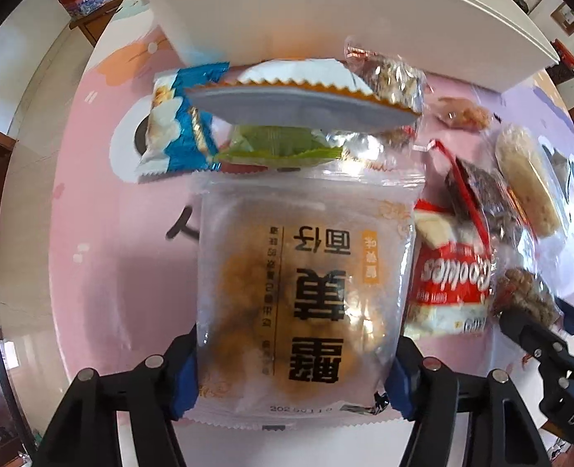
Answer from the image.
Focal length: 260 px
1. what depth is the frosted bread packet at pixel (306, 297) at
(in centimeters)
7.6 cm.
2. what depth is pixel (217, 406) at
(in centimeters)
7.3 cm.
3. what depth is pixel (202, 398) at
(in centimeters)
7.3 cm.
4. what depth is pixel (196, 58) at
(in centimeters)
12.1 cm.
